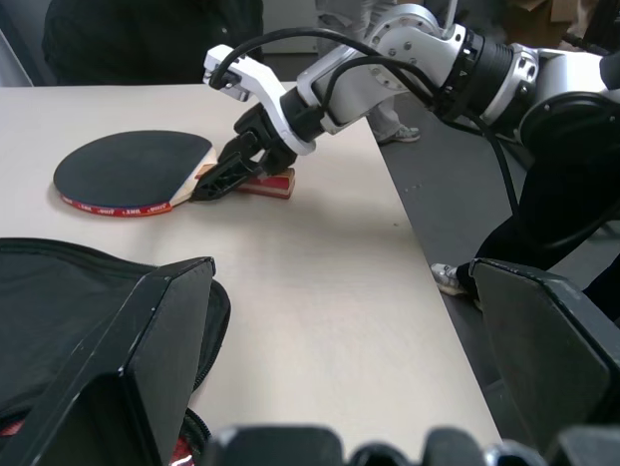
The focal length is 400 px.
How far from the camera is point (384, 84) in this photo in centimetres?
30.9

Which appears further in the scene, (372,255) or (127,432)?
(372,255)

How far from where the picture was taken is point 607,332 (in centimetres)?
6.3

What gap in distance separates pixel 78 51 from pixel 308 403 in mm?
720

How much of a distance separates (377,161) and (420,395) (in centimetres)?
27.7

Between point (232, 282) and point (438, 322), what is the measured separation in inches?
6.15

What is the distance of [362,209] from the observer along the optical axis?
37.9 centimetres

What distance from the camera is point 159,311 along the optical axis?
0.068 meters

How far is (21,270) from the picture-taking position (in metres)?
0.307

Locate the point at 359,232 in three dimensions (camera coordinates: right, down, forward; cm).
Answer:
(4.4, -0.1, 35.5)

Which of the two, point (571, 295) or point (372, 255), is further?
point (372, 255)

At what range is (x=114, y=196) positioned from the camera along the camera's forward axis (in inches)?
15.06

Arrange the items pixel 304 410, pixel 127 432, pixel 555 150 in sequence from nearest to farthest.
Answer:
1. pixel 127 432
2. pixel 304 410
3. pixel 555 150

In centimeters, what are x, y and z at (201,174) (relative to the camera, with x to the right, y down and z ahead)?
(-11.3, -6.2, 41.4)

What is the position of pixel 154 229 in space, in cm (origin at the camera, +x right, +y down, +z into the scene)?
(-14.1, -0.4, 35.7)

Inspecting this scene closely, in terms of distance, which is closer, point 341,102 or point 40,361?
point 40,361

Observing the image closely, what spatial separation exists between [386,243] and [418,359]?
0.370 ft

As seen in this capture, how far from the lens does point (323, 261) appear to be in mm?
326

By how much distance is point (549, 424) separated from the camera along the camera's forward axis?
0.071m

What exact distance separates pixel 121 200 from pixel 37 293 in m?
0.119

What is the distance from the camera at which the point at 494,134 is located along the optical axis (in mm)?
314

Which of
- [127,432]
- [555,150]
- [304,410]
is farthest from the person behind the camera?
[555,150]

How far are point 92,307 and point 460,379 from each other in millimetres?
256
